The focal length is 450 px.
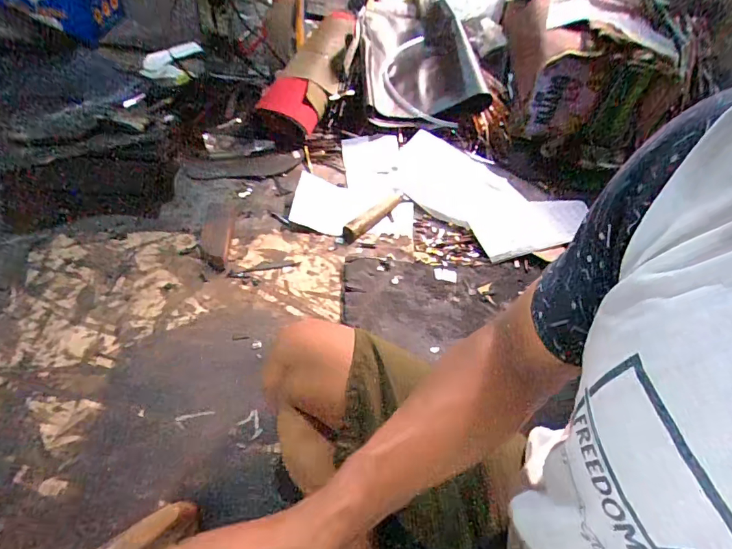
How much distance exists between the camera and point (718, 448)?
0.169 m

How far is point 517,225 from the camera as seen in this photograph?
963 mm

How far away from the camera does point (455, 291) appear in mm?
777

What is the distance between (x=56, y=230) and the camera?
79.4cm

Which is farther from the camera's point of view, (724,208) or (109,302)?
(109,302)

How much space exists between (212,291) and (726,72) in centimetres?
132.2

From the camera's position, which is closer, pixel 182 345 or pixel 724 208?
pixel 724 208

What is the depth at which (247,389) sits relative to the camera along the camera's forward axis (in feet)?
2.102

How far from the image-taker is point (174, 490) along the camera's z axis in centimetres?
56.0

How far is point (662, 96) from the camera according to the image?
102.1 cm

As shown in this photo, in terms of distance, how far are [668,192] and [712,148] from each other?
0.081 ft

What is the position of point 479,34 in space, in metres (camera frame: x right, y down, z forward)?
(0.300, -0.633, 1.174)

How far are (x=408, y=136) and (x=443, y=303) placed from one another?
0.425m

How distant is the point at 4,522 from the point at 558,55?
1165 millimetres

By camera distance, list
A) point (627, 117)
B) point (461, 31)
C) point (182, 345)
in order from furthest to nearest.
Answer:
point (461, 31)
point (627, 117)
point (182, 345)

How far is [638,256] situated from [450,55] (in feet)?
3.523

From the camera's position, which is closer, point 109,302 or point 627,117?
point 109,302

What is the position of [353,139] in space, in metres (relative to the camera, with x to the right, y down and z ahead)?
(-0.029, -0.311, 1.028)

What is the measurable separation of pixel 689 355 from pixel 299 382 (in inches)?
15.47

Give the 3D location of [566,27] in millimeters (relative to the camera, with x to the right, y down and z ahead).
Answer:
(416, -512, 925)

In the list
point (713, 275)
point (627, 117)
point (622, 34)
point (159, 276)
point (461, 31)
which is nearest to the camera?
point (713, 275)

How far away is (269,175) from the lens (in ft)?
3.107

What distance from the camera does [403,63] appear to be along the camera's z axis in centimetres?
111.4
